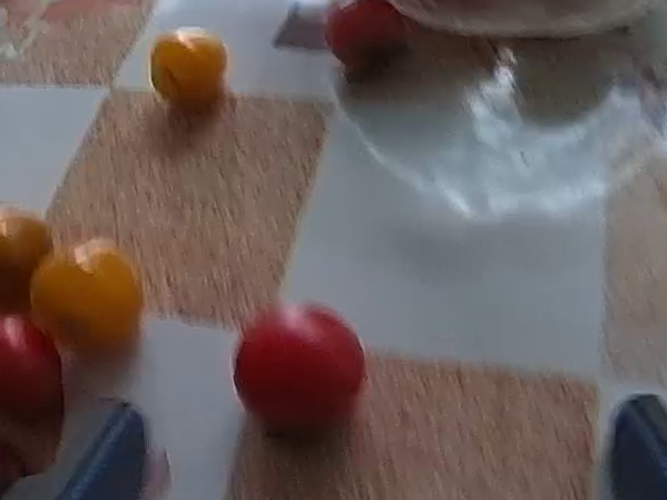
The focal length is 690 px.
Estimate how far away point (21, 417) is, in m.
0.128
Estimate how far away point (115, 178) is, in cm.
16.0
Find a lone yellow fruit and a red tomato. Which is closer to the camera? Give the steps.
Lone yellow fruit: at (188, 66), depth ≈ 16.0 cm
Red tomato: at (300, 366), depth ≈ 11.1 cm
Depths: 11.1 < 16.0
Answer: red tomato
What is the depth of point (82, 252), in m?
0.125
